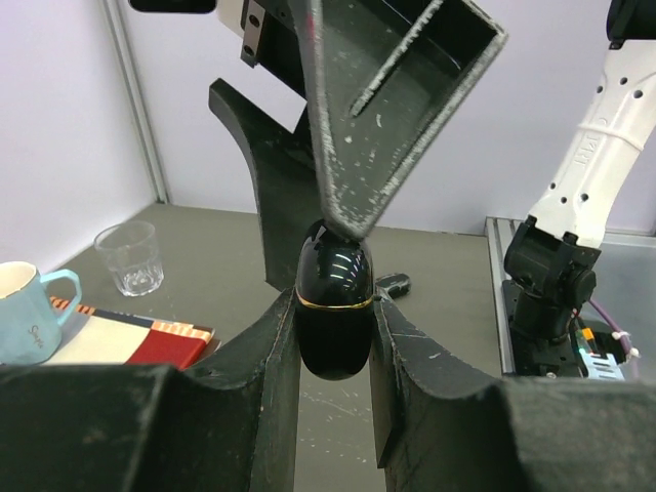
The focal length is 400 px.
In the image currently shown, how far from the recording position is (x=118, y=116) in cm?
80.2

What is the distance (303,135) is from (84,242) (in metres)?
0.710

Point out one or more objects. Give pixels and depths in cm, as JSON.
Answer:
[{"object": "black charging case", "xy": [332, 292], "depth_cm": 11.0}]

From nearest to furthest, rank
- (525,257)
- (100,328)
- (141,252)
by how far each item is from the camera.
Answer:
(525,257), (100,328), (141,252)

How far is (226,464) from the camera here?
0.182 ft

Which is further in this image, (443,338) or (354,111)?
(443,338)

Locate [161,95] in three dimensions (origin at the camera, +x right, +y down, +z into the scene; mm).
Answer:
(-354, -310, 818)

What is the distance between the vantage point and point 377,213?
0.113 meters

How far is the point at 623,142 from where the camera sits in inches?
14.80

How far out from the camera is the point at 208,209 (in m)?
0.851

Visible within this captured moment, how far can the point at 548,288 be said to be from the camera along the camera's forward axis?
42.0 centimetres

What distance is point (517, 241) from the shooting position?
0.450 m

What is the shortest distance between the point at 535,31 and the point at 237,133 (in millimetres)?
590

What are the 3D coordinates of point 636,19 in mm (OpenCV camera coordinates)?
(276, -207, 362)

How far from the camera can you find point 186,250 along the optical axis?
712 mm

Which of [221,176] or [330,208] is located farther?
[221,176]

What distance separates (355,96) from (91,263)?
71.1cm

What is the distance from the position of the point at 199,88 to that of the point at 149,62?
11.3 cm
